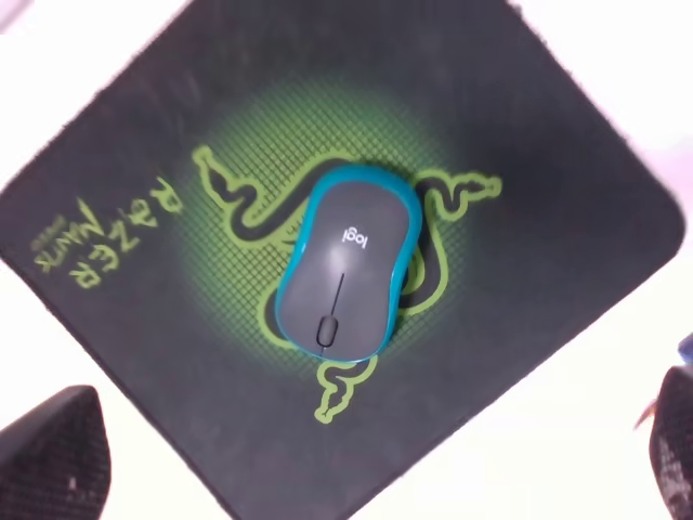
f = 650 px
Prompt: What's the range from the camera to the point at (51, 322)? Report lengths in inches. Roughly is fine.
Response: 14 inches

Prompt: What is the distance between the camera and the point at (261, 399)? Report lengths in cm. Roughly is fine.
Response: 35 centimetres

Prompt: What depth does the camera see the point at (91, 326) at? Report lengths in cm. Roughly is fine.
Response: 35 centimetres

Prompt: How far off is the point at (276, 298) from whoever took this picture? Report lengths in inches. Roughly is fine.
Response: 13 inches

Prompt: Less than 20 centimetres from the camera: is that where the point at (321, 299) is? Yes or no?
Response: no

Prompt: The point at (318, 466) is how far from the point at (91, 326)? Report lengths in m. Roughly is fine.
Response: 0.14 metres

